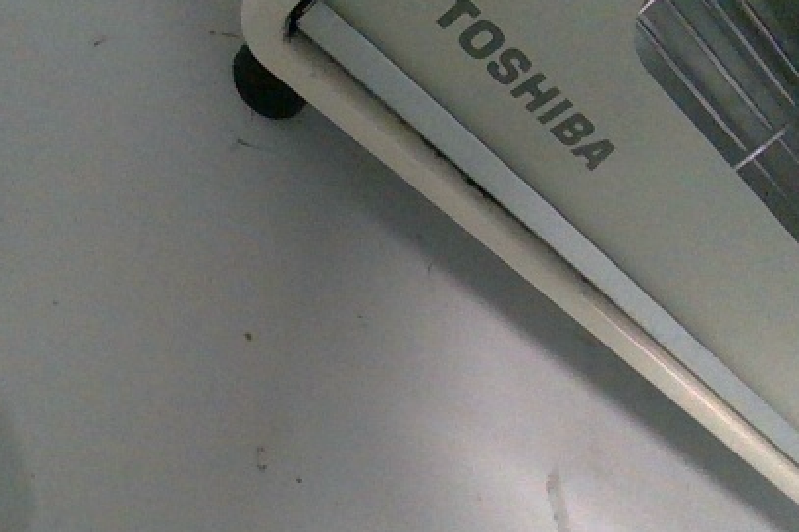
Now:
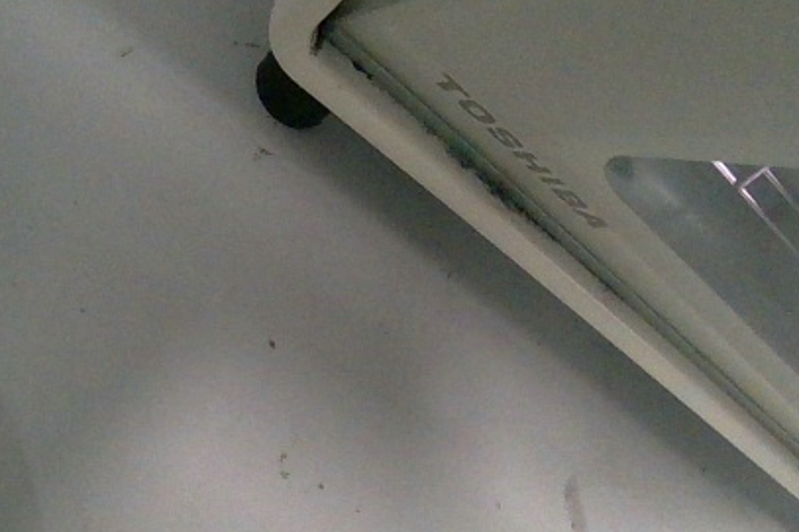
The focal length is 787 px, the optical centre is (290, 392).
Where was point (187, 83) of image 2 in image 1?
[162, 73]
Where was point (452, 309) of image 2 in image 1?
[433, 301]
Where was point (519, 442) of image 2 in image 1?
[501, 435]
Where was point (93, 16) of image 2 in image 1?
[65, 5]
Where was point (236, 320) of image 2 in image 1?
[213, 313]
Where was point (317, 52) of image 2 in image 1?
[290, 39]
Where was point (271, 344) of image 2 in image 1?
[249, 337]
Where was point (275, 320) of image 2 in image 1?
[253, 313]
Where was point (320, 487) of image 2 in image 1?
[299, 481]
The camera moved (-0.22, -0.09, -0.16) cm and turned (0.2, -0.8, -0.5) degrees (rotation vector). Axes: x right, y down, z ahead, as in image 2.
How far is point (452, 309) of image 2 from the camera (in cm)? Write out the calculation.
In image 1: (433, 301)
Lens distortion: small
With the camera's turn undone = (433, 301) rotated by (-0.2, 0.8, 0.5) degrees = (445, 305)
Shift in x = 445 - 452 = -7 px, too small to triangulate
Depth by eye ≈ 18.8 cm
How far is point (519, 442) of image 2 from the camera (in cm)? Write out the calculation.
In image 1: (501, 435)
Lens distortion: small
With the camera's turn undone = (501, 435) rotated by (-0.2, 0.8, 0.5) degrees = (512, 440)
Shift in x = 512 - 519 = -7 px, too small to triangulate
Depth by eye ≈ 18.9 cm
